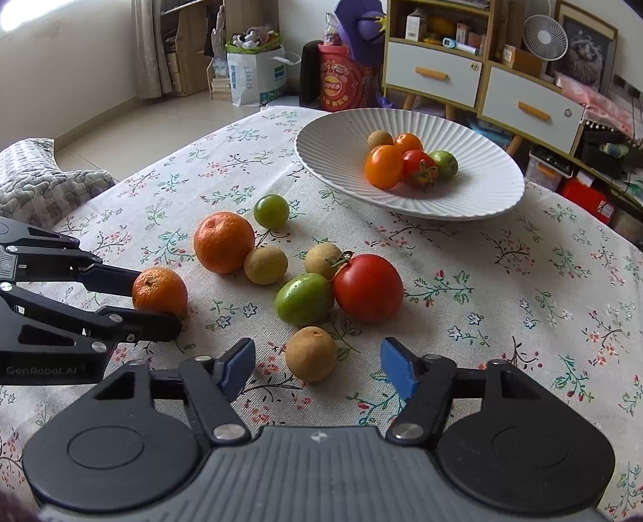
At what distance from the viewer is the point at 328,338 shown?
144mm

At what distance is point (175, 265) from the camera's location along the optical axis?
205 millimetres

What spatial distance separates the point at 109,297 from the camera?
18.3cm

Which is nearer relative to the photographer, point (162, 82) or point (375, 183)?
point (375, 183)

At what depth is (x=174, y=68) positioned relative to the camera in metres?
1.581

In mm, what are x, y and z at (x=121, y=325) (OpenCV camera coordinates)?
(-95, 30, 119)

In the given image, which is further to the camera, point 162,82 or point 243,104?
point 162,82

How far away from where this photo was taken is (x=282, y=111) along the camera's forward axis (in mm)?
419

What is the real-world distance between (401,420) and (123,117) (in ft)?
7.519

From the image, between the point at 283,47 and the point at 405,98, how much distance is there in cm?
71.8

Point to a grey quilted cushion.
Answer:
[40, 180]

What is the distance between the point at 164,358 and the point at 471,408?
0.173 m

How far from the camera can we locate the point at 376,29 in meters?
0.912

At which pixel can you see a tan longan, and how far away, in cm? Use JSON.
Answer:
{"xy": [311, 354], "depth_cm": 13.6}

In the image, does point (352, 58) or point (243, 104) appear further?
point (243, 104)

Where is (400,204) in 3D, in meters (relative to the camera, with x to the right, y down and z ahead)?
(0.052, -0.038, 0.195)

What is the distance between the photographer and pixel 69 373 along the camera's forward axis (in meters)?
0.080

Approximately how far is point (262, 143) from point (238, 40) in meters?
1.300

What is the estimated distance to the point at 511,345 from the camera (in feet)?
0.512
